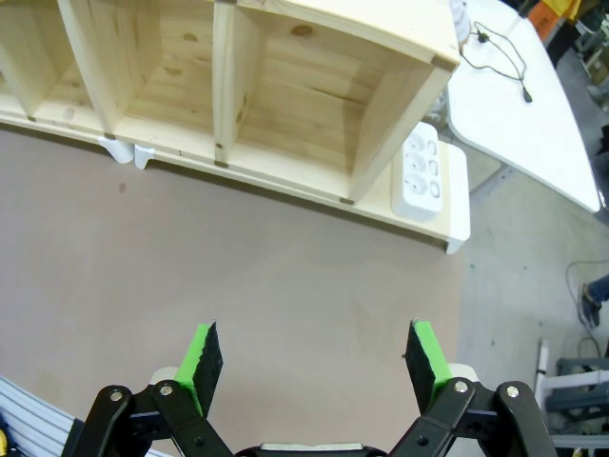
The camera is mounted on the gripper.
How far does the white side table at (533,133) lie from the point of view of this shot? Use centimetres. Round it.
81 cm.
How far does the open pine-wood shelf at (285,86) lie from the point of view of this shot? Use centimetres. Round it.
54 cm.
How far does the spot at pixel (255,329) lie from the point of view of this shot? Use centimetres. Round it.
46 cm.
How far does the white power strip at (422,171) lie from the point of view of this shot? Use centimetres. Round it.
51 cm.
